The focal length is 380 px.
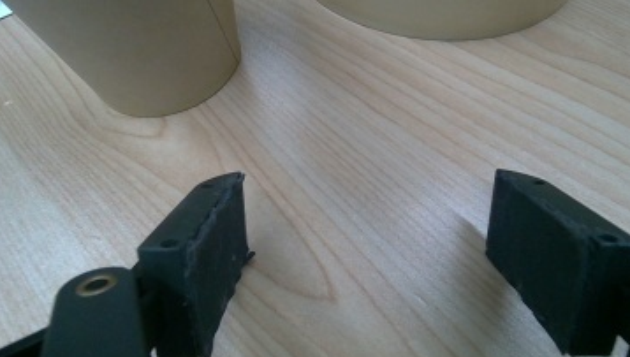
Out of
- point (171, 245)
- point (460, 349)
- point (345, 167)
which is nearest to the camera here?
point (171, 245)

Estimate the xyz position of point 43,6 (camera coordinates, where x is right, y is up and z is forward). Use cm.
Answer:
(-6.4, 4.1, 9.2)

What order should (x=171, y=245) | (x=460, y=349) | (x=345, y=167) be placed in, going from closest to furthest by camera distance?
(x=171, y=245)
(x=460, y=349)
(x=345, y=167)

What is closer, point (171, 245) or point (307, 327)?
point (171, 245)

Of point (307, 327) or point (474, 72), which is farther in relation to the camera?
point (474, 72)

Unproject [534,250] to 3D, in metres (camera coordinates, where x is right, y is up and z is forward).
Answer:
(0.042, -0.014, 0.071)

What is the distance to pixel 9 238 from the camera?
112 millimetres

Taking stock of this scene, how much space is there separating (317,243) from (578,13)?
0.466ft

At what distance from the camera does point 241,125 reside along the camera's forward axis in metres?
0.127

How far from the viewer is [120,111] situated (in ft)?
0.431

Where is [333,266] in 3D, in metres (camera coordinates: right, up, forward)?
(0.005, -0.024, 0.103)

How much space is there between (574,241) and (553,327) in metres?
0.017

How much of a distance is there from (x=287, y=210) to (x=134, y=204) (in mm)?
45

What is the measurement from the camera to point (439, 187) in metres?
0.113

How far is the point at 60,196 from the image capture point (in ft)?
0.387

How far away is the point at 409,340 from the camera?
0.306 ft

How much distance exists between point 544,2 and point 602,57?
1.17 inches

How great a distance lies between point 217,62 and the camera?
126 millimetres

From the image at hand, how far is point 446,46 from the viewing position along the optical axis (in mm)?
141

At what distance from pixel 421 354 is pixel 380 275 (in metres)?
0.021

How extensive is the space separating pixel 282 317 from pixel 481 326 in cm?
5.0

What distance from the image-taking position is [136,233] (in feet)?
0.363

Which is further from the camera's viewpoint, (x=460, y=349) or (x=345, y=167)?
(x=345, y=167)
